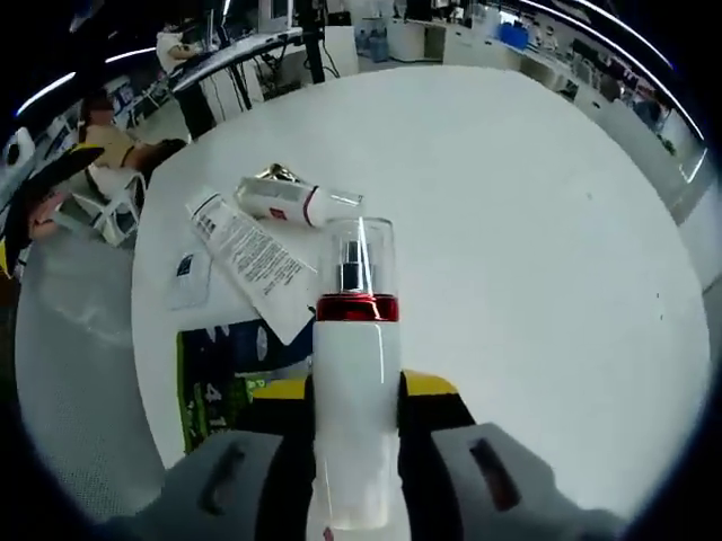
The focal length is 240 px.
distance from camera to the small sachet at x=186, y=276? Reply in plain English.
Looks like 19.1 cm.
distance from camera to the long white tube at x=254, y=262? Reply in plain English.
Looks like 17.0 cm.
distance from camera to the white table at x=542, y=225? Reply in plain English.
Looks like 18.3 cm.
distance from camera to the dark green packet at x=220, y=378? Reply in plain English.
Looks like 14.4 cm.
distance from camera to the point at x=319, y=195? Reply in plain English.
Looks like 18.0 cm.
distance from camera to the white pump bottle at x=355, y=383? Reply in plain English.
Looks like 9.0 cm.
closer to camera: the point at x=433, y=392 or the point at x=398, y=169? Reply in plain English.
The point at x=433, y=392 is closest.
